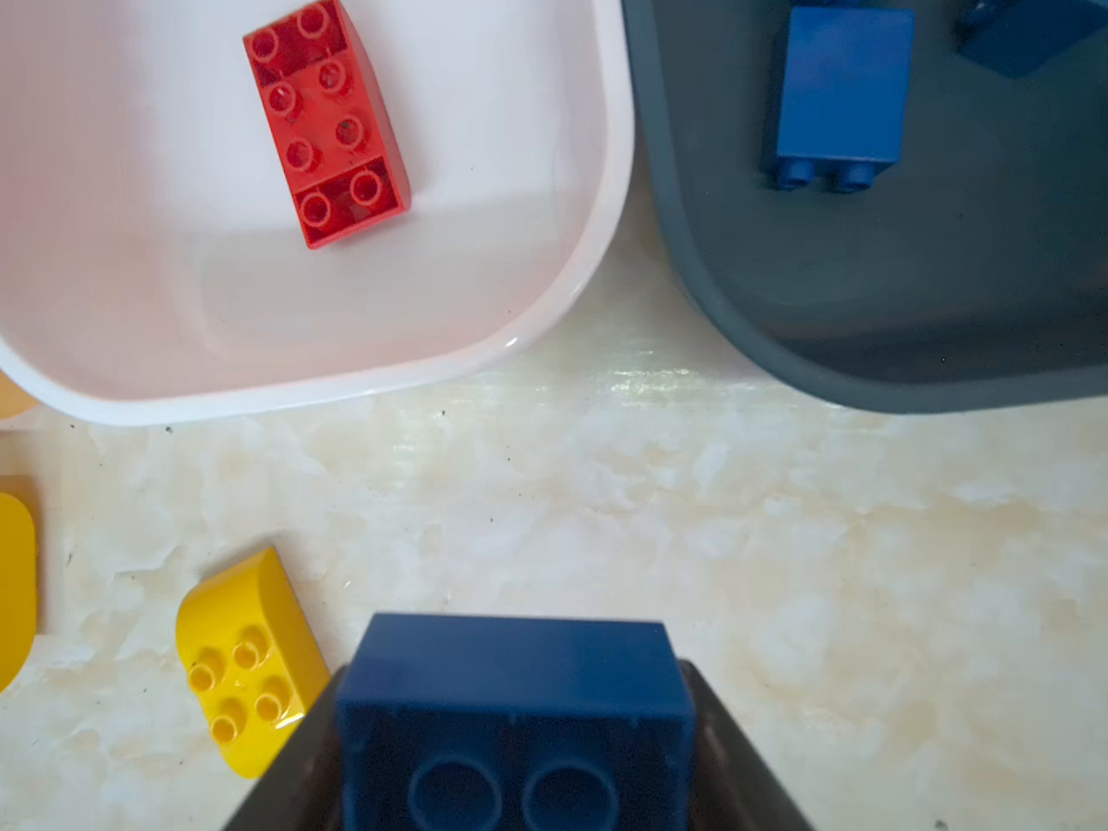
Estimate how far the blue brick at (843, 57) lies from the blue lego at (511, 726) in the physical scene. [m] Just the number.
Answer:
0.172
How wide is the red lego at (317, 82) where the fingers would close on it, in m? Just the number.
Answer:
0.035
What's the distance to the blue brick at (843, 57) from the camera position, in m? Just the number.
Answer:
0.156
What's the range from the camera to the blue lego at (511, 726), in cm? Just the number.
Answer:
7.7
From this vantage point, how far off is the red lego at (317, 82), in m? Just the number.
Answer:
0.167
